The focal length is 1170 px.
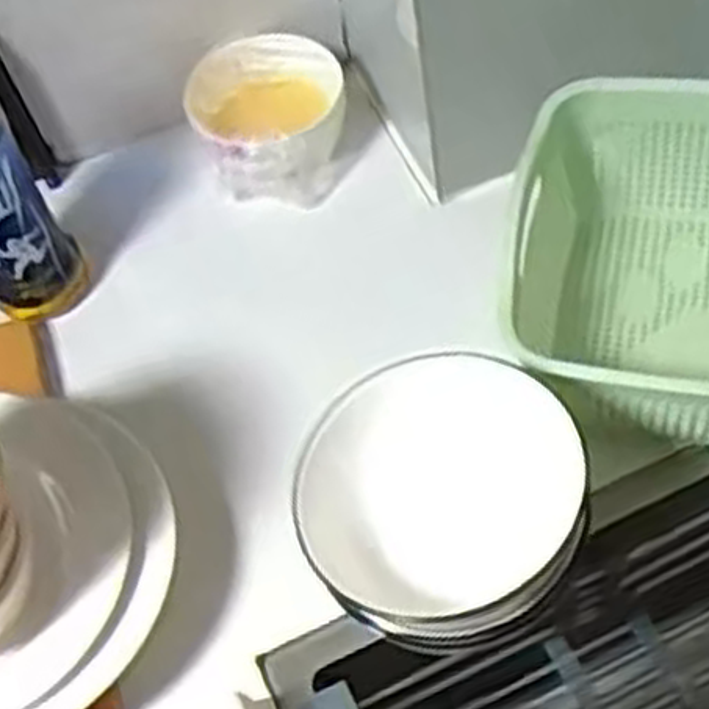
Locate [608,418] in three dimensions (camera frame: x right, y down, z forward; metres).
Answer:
(0.148, 0.037, 0.674)

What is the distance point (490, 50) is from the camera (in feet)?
3.026

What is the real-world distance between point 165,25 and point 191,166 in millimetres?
102

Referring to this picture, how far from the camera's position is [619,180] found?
0.804 meters

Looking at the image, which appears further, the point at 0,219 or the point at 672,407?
the point at 0,219

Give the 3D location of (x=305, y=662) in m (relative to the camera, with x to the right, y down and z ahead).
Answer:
(-0.028, 0.179, 0.677)

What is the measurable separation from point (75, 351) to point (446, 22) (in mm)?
366

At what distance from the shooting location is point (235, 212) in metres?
0.901

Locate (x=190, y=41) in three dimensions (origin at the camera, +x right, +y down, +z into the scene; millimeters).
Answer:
(-119, -230, 891)

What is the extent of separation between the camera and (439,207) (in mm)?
850

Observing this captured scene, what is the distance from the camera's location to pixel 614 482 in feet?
2.343

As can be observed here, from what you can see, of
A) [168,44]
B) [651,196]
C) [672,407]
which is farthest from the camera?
[168,44]

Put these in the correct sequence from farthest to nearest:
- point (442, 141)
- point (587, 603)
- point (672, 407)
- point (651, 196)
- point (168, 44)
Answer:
point (442, 141) → point (168, 44) → point (651, 196) → point (587, 603) → point (672, 407)

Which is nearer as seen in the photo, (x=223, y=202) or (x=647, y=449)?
(x=647, y=449)

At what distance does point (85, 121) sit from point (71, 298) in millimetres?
189

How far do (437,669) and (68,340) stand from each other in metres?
0.353

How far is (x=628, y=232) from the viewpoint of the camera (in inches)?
31.67

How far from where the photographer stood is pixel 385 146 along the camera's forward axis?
89.4 cm

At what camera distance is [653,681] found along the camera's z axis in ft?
2.355

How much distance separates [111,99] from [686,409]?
1.727ft

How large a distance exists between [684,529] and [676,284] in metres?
0.166

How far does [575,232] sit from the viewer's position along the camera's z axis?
0.820 meters

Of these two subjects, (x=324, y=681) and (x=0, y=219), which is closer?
(x=324, y=681)
